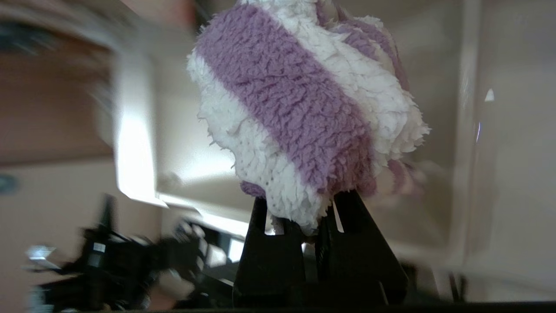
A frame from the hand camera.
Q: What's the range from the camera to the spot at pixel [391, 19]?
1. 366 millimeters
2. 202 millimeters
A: 1
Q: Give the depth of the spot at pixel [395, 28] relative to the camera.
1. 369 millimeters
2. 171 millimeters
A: 1
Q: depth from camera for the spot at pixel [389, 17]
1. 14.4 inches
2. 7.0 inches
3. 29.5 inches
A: 1
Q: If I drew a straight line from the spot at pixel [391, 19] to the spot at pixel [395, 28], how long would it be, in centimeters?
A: 1.2 centimeters
